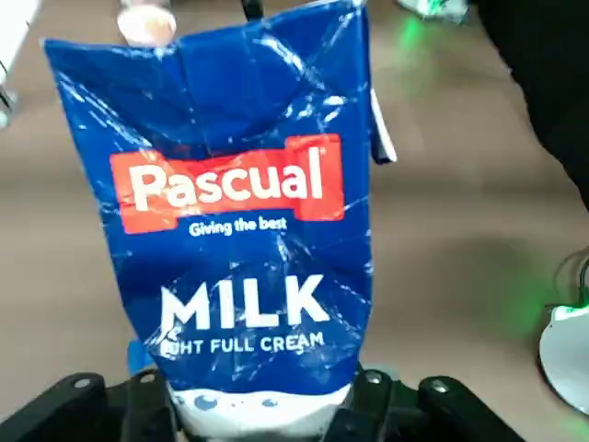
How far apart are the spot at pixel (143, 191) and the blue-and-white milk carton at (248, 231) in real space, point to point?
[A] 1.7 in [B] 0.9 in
[B] 0.9 in
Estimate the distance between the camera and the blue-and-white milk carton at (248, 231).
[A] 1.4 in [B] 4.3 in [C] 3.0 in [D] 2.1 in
[C] 3.0 in
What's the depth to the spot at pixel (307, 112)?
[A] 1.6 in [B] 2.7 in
[B] 2.7 in
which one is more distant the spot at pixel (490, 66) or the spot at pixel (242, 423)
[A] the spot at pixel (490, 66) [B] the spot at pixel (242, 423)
[A] the spot at pixel (490, 66)
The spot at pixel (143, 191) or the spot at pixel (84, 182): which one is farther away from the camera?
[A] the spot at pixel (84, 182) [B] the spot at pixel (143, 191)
[A] the spot at pixel (84, 182)
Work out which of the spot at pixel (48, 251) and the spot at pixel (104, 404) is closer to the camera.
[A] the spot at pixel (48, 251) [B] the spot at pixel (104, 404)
[B] the spot at pixel (104, 404)
